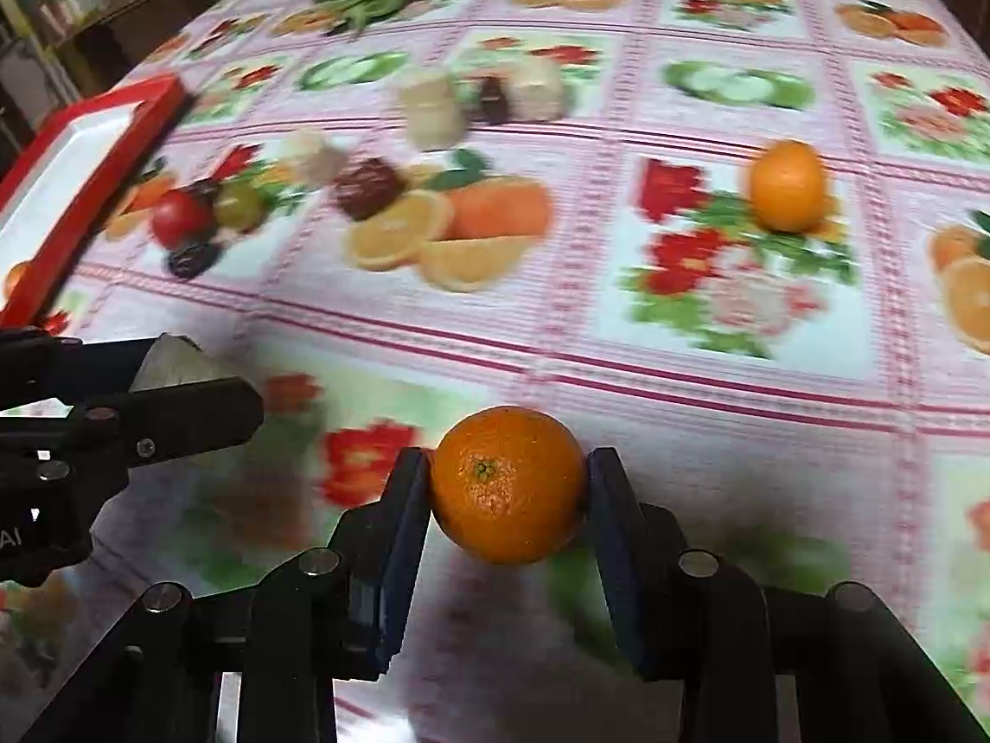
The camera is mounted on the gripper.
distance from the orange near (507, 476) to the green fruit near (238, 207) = 8 in.
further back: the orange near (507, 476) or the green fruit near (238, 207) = The green fruit.
